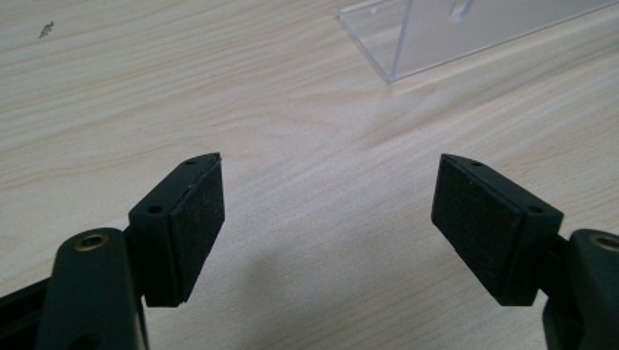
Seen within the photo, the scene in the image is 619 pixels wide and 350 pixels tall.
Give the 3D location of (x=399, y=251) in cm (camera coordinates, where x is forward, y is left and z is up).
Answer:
(12.1, -3.4, -2.9)

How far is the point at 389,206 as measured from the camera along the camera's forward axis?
131 millimetres

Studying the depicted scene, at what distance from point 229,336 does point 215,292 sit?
1.6 centimetres

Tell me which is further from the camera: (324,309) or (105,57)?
(105,57)

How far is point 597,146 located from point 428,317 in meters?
0.11

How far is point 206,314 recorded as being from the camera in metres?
0.11

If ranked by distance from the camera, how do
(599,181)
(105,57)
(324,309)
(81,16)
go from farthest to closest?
(81,16) > (105,57) > (599,181) > (324,309)

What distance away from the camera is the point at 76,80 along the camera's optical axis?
0.565ft

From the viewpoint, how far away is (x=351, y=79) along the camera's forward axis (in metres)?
0.17

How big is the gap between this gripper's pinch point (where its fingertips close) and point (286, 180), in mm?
34

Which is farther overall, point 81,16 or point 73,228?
point 81,16

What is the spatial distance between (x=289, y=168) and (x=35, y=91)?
0.15 metres

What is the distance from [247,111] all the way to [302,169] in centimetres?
4.4

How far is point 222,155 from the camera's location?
14.5 centimetres

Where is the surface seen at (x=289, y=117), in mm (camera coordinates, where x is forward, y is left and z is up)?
(155, 10, 28)

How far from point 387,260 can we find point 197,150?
0.10 metres

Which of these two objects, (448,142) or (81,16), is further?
(81,16)

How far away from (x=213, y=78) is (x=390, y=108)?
9.4 cm

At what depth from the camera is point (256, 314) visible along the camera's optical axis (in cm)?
11.2

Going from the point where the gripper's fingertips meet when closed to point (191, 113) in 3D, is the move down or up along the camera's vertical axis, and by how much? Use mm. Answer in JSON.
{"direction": "up", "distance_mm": 27}

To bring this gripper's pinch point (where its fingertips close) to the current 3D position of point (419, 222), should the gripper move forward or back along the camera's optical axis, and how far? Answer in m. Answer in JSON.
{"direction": "forward", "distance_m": 0.019}

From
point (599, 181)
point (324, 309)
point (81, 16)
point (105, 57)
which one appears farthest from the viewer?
point (81, 16)

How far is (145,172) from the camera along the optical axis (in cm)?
14.2

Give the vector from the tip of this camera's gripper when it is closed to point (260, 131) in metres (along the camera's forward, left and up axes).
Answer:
(0.044, 0.028, 0.016)

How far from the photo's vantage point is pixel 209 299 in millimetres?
114

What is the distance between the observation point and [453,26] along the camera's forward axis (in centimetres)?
18.2

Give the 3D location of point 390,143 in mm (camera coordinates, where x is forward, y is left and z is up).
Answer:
(146, -37, 15)
